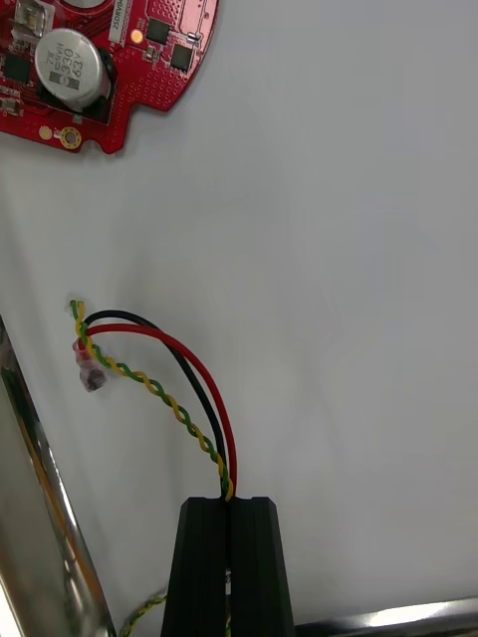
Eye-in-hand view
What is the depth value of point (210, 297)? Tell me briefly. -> Roughly 12.9cm.
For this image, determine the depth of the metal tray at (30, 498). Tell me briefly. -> It's about 13.6cm away.
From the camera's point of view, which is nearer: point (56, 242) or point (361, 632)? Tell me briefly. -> I'd say point (56, 242).
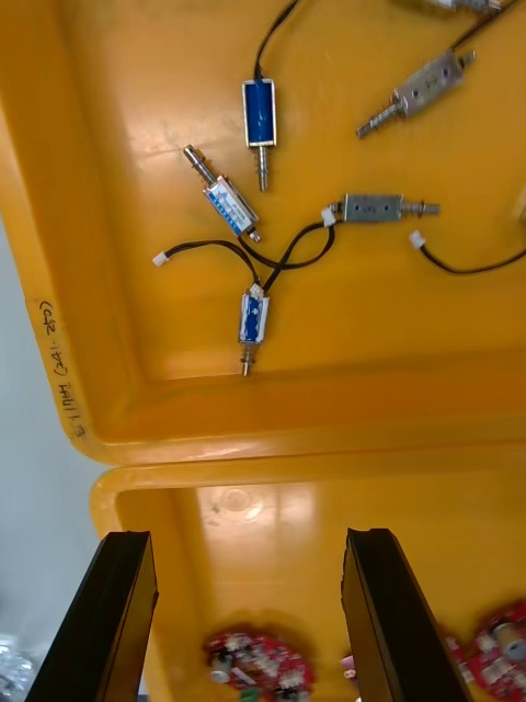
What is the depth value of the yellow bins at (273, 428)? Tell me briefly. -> Roughly 21.6cm.
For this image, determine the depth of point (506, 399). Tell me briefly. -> It's about 21.0cm away.
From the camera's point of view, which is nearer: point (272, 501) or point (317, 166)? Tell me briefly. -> I'd say point (317, 166).
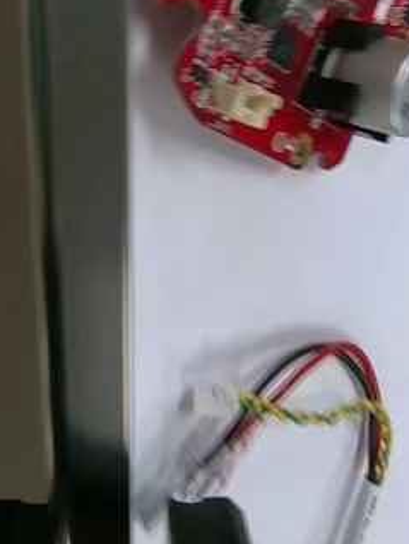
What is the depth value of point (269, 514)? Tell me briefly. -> Roughly 18.4cm.
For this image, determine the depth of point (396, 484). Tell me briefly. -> It's about 21.6cm away.
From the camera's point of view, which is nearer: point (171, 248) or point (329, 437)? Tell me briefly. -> I'd say point (171, 248).
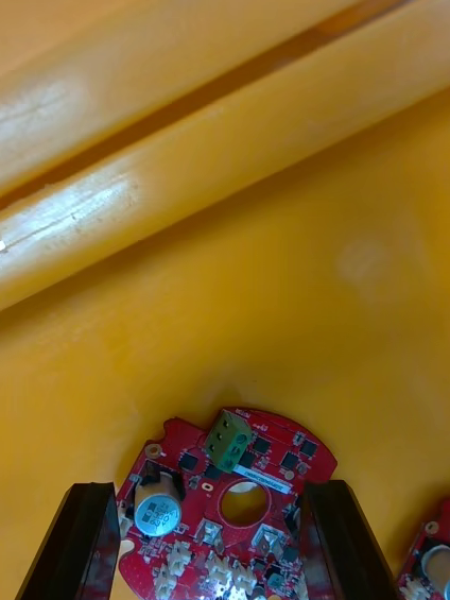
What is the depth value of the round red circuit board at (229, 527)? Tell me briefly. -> Roughly 15.9cm.
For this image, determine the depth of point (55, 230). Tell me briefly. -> It's about 7.2cm away.
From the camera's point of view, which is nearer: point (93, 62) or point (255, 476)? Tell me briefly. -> I'd say point (93, 62).
